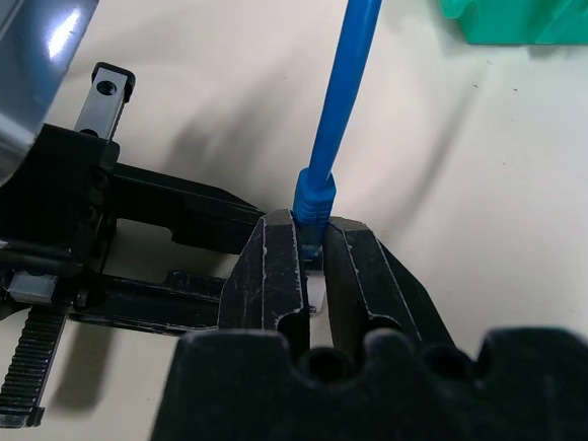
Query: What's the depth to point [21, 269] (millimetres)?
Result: 91
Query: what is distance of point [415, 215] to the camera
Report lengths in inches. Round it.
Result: 6
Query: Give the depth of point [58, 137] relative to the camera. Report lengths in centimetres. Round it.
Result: 10
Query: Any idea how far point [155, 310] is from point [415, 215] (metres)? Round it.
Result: 0.10
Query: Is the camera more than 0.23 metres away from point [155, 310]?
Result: No.
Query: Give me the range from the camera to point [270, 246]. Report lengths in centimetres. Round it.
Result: 9
